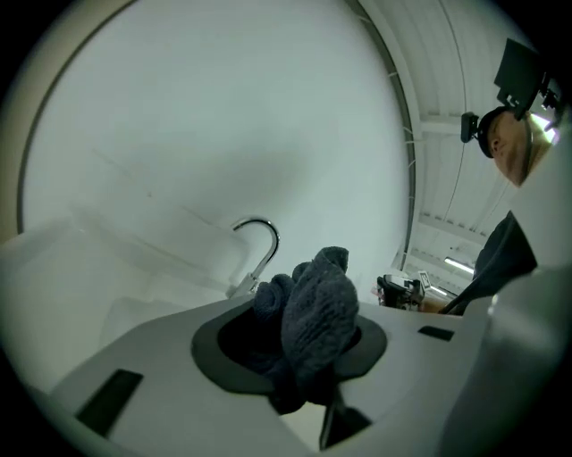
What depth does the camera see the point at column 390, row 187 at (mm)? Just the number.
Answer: 946
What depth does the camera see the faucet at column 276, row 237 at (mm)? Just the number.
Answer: 373
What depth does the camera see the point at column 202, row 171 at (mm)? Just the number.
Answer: 288
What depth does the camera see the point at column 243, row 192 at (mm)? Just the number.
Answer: 360
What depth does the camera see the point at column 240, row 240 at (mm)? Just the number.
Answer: 399
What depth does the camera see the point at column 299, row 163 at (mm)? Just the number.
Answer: 426
